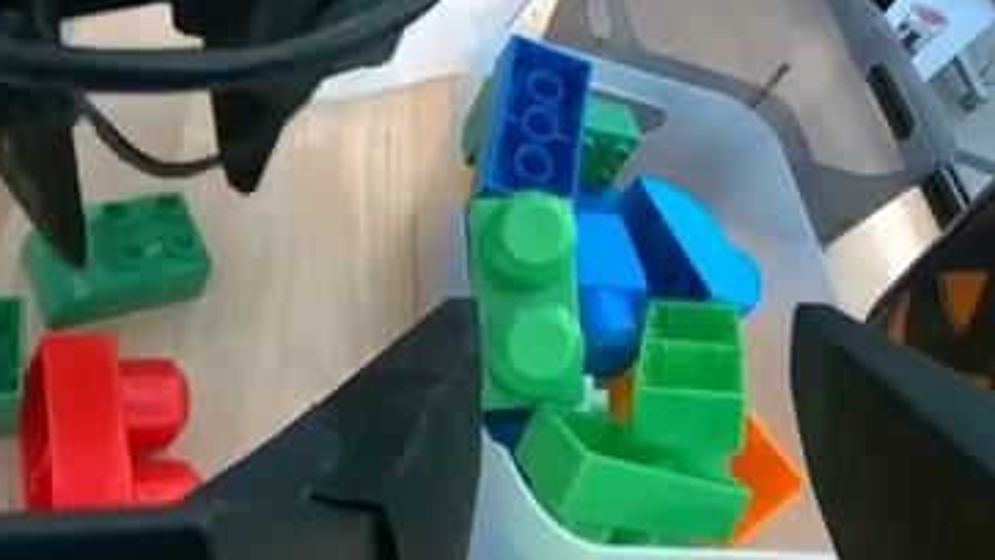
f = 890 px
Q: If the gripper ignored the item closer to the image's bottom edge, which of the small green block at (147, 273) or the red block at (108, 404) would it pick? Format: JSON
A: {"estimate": "the small green block"}
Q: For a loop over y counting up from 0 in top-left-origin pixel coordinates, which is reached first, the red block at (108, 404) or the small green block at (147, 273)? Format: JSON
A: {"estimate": "the small green block"}
